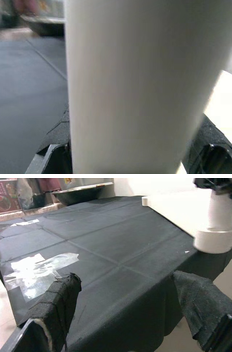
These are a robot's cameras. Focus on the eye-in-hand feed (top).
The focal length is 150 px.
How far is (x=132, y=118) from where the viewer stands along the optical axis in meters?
0.057

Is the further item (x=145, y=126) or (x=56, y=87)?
(x=56, y=87)

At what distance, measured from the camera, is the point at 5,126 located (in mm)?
223

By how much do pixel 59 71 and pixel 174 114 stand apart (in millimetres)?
419

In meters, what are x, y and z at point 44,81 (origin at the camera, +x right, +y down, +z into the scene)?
(-0.180, -0.010, 0.363)

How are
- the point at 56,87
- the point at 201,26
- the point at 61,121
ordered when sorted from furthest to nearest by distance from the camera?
1. the point at 56,87
2. the point at 61,121
3. the point at 201,26

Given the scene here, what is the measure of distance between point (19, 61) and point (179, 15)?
535 mm

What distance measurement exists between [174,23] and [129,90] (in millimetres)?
26

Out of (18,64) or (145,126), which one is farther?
(18,64)

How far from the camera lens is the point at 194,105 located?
0.057m

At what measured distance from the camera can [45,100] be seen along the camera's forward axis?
0.294m

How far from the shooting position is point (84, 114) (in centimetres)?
6.1

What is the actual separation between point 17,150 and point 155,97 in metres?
0.211

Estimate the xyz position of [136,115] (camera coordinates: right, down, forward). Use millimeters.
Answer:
(8, 11, 56)

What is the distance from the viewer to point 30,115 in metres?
0.250

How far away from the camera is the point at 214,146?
60 mm

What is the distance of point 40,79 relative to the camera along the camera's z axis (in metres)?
0.374

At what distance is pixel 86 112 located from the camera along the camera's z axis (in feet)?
0.197

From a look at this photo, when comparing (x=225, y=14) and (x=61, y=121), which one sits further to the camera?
(x=61, y=121)

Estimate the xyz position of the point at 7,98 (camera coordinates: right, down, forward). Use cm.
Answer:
(-21.2, 2.5, 28.4)

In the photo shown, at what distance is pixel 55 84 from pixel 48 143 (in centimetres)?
31.7

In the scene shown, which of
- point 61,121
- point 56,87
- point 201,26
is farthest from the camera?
point 56,87
